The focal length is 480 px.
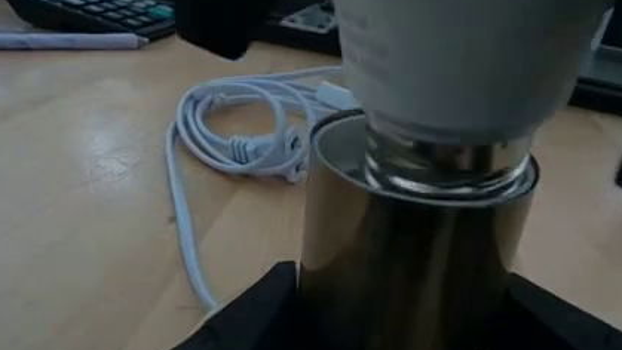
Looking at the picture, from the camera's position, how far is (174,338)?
0.458 ft

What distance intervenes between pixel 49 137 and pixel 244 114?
0.363ft

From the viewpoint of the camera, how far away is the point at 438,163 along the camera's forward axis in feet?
0.234

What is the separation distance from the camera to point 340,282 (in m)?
0.081

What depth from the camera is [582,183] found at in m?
0.296

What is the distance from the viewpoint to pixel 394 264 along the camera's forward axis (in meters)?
0.074

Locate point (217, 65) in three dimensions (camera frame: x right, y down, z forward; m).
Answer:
(-0.076, -0.089, 0.406)

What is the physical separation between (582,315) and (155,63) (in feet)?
1.214

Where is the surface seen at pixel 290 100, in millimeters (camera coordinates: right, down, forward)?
(-13, -49, 324)

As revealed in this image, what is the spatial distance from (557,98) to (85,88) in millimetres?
307

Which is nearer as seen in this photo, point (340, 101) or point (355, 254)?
point (355, 254)

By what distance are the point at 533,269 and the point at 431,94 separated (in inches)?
6.46

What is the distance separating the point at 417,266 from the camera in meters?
0.074

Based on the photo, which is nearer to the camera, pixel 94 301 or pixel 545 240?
pixel 94 301

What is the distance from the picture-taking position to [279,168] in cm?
23.7

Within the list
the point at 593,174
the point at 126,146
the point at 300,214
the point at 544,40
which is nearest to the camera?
the point at 544,40

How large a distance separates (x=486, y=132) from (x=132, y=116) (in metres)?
0.255

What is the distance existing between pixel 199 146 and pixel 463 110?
0.205m

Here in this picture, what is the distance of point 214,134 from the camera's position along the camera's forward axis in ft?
0.915

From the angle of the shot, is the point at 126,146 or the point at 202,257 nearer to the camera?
the point at 202,257

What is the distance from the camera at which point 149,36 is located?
427 mm

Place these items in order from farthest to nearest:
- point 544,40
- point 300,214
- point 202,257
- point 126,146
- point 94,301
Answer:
point 126,146
point 300,214
point 202,257
point 94,301
point 544,40

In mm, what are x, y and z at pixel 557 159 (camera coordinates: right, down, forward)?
(173, -11, 326)
